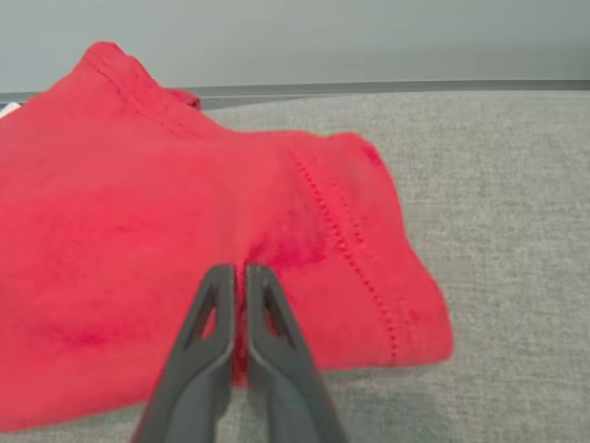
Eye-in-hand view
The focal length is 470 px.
**Question:** Using depth, how far is the garment at (45, 241) from the grey cloth-covered table at (568, 308)? Give it in cm.
**Answer:** 16.1

**Question:** Has the garment at (45, 241) got more than 30 centimetres of space between it and the camera? Reply YES or NO.
**Answer:** NO

**Question:** Is the surface at (416, 173) located more distant from the camera compared to the surface at (436, 412)? Reply YES or NO.
**Answer:** YES

**Question:** Camera-to-surface at (580, 243) range? Give it in cm.
**Answer:** 15.5

**Question:** Of the surface at (167, 165) and the surface at (560, 381), which one is farther from the camera?
**Answer:** surface at (167, 165)

**Question:** I'd like the distance from the camera to the grey cloth-covered table at (568, 308). Give it in cm.
**Answer:** 14.3

**Question:** I want to know how far the surface at (79, 349) is from the camera. Give it in cm.
**Answer:** 13.8

**Question:** 31 centimetres — is the surface at (358, 69) closer than that to the camera? Reply YES or NO.
**Answer:** NO

